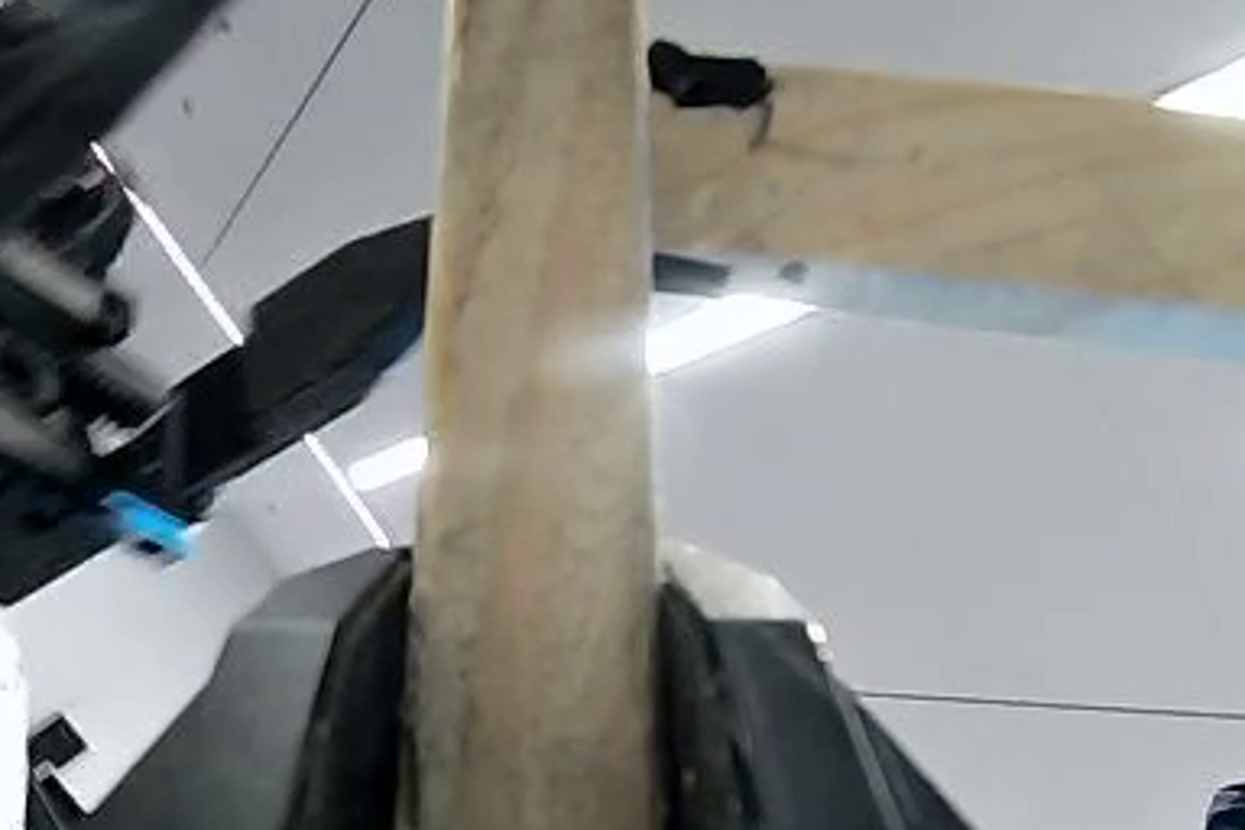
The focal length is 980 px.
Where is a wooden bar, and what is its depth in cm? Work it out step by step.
Pixel: (987, 209)
Edge pixels: (1070, 337), (1101, 99)
Size in the image = √((1101 - 1070)² + (337 - 99)²) = 240 px
True size ≈ 2.5 cm
Distance = focal length · true size / size in the image = 980 · 2.5 / 240 = 10.2 cm
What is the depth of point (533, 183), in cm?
9.4
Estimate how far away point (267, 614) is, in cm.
8.1
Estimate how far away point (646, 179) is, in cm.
9.6
